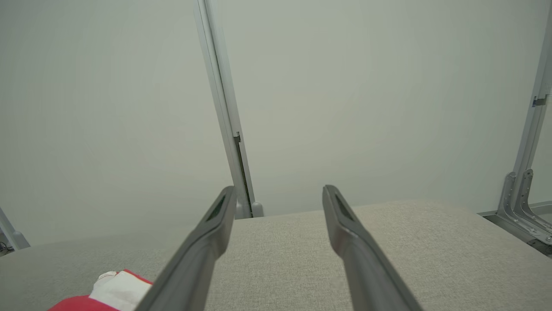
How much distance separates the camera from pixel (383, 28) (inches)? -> 23.2
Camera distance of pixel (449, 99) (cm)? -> 65.6
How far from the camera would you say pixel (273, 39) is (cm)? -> 60.1
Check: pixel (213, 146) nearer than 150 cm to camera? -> yes
